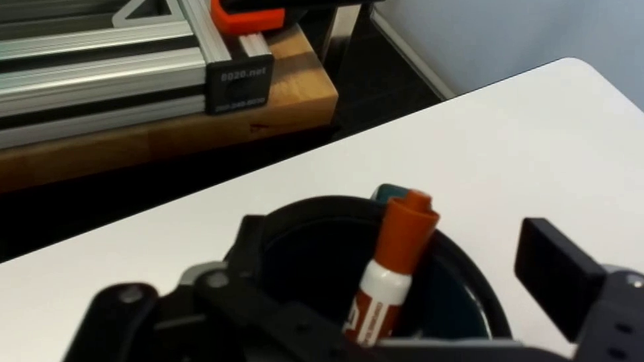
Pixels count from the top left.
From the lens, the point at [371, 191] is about 30cm away.
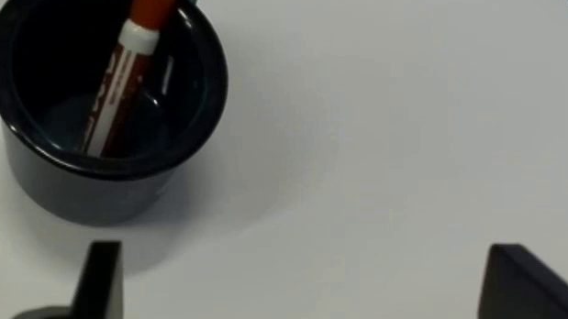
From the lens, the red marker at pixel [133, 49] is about 30cm away.
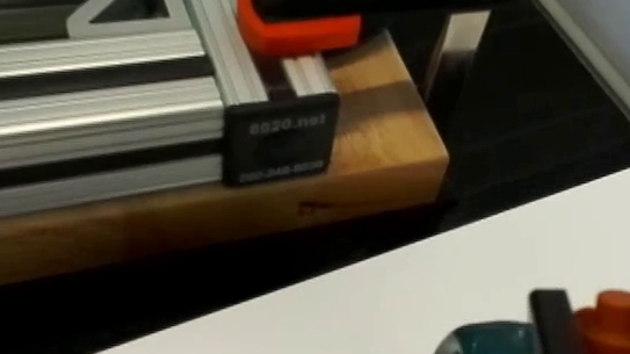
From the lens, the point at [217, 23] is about 30cm away.
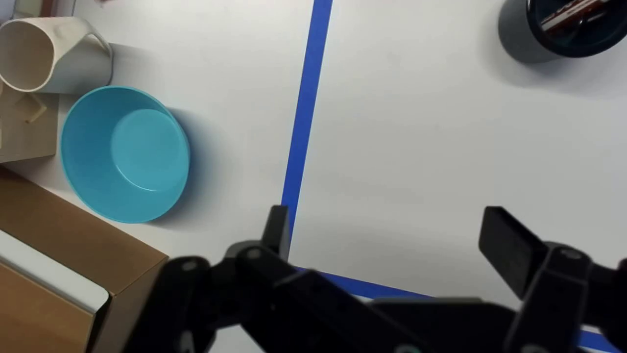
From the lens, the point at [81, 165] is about 48cm away.
